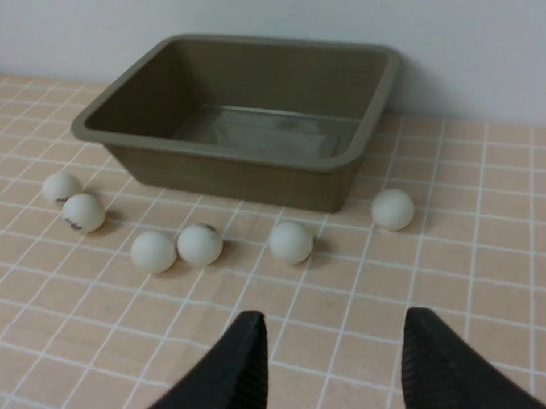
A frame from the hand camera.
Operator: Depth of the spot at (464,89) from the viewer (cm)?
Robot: 58.6 centimetres
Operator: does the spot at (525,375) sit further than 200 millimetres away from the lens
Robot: yes
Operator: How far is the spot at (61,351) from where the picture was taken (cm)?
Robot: 45.0 centimetres
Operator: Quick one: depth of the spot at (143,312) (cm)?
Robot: 46.7 centimetres
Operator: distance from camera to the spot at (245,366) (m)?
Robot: 0.090 metres
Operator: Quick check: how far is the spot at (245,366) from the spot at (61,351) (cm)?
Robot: 41.1 centimetres
